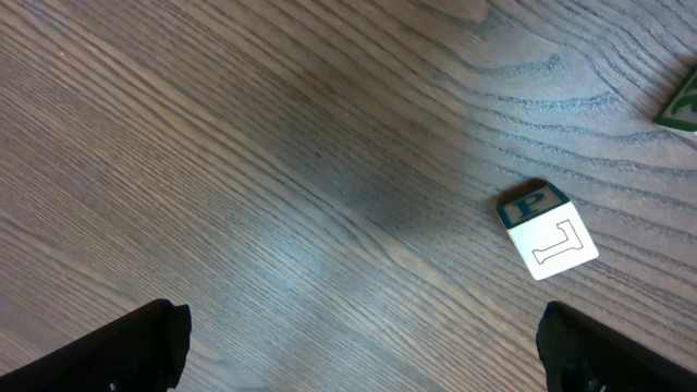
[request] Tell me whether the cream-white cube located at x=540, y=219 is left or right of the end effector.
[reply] right
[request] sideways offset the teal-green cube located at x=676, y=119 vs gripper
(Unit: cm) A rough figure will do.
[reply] 14 centimeters right
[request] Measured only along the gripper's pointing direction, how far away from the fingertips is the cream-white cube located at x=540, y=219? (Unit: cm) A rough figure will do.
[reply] 7 centimeters
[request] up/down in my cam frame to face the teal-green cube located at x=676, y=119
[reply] up
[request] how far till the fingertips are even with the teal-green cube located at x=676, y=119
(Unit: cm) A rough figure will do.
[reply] 7 centimeters
